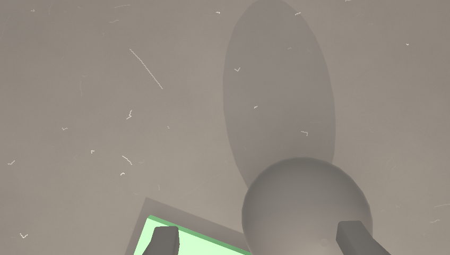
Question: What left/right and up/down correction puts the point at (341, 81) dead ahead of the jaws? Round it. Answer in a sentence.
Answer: Before approaching the point at (341, 81), the arm must first move 6 centimeters right and 2 centimeters up.

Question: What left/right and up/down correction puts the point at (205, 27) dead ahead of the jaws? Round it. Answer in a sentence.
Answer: Before approaching the point at (205, 27), the arm must first move 2 centimeters left and 5 centimeters up.

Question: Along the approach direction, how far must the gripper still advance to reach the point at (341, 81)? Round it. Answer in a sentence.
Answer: Looking down the gripper's axis, the fingertips are behind the point at (341, 81) by 10 centimeters.

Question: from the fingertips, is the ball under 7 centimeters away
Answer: Yes

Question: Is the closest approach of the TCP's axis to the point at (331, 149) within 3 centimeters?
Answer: No

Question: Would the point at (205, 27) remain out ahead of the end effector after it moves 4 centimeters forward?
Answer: Yes

